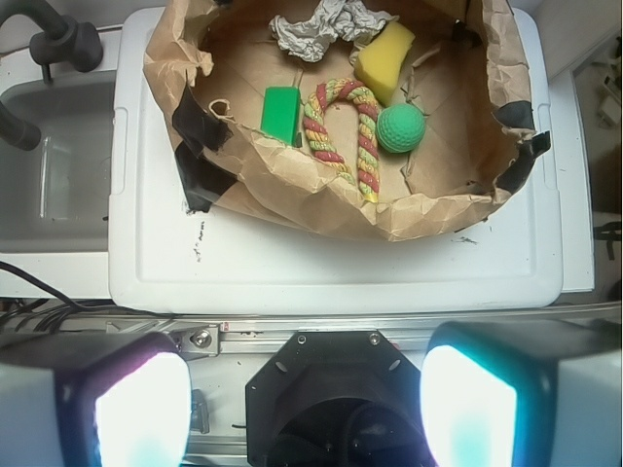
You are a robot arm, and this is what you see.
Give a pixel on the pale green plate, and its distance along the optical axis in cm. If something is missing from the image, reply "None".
None
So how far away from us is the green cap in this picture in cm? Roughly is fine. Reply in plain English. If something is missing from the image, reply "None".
None
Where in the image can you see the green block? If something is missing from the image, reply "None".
x=280, y=113
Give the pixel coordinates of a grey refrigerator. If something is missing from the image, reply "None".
None
